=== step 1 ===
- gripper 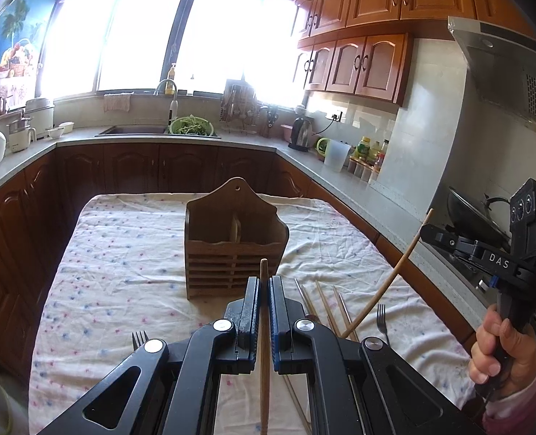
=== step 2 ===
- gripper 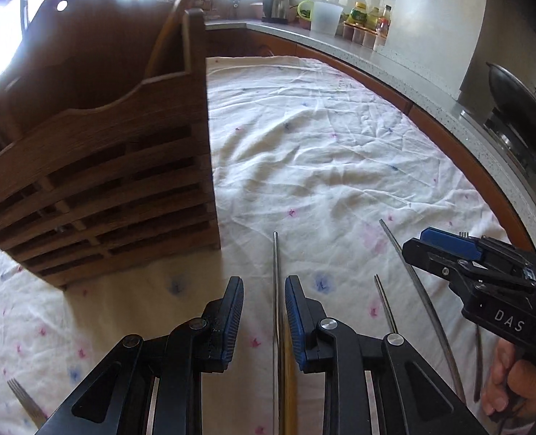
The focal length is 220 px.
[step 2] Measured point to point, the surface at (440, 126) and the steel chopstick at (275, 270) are 17.4 inches apart.
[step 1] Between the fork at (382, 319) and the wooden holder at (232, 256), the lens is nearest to the wooden holder.
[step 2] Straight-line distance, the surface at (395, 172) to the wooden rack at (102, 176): 10.4 inches.
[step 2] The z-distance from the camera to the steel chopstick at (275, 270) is 5.7 inches.
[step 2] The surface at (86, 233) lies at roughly 3.5 inches from the camera.
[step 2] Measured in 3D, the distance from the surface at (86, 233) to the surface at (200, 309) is 3.2 inches.
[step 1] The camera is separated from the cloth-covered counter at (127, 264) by 14.0 inches.
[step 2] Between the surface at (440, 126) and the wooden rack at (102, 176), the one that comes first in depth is the wooden rack at (102, 176).
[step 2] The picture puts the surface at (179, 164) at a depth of 3.5 inches.
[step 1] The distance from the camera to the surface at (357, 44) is 38.6 inches.
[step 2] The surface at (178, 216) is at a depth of 4.4 inches.
